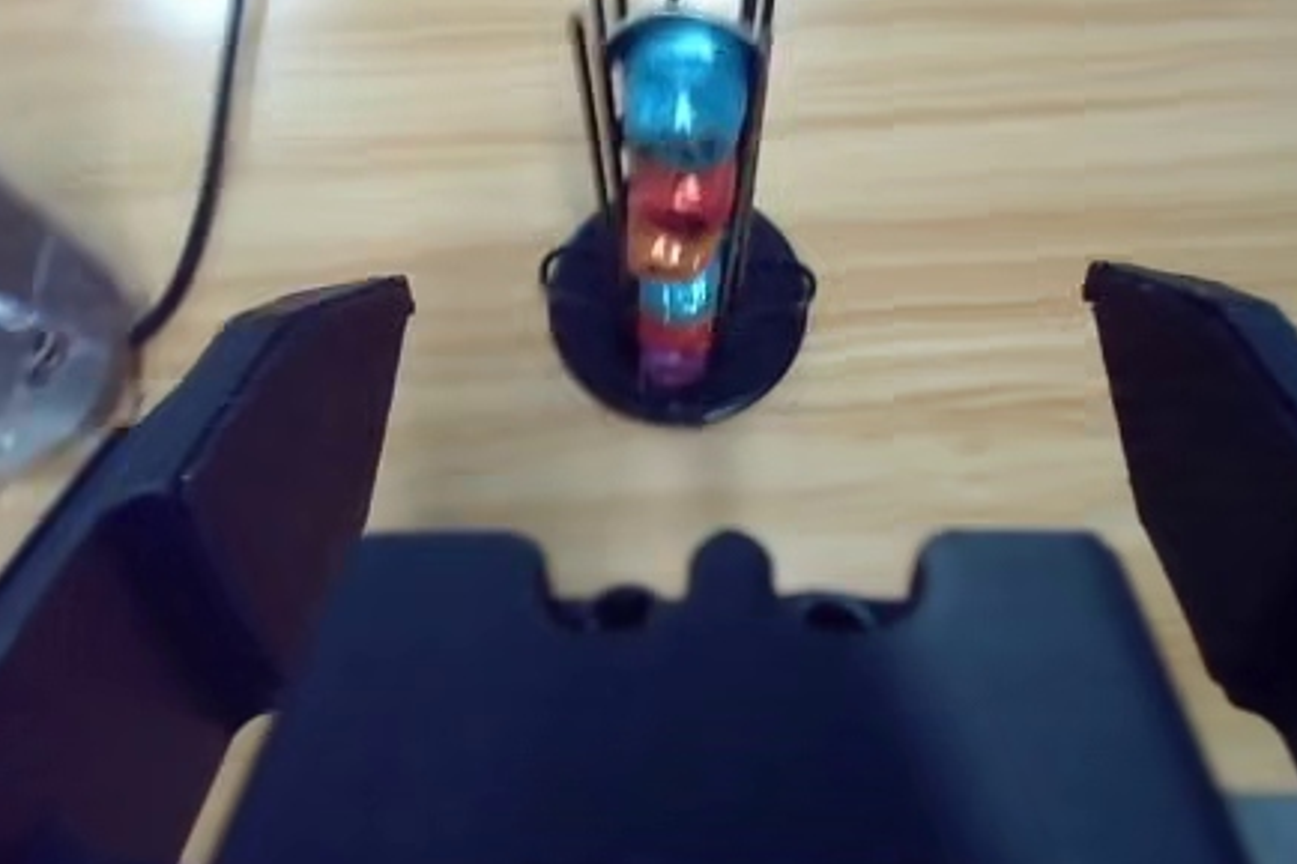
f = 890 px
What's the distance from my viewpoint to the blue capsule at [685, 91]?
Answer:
18.6 cm
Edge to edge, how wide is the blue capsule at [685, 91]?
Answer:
2.6 cm
